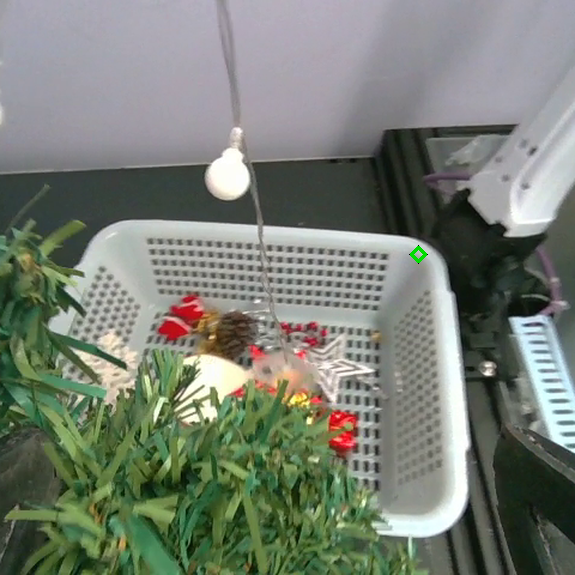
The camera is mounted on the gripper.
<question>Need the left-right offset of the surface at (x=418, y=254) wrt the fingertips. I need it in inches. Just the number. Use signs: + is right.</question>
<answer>5.2</answer>
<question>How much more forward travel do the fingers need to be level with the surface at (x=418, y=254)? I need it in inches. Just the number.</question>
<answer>13.9</answer>
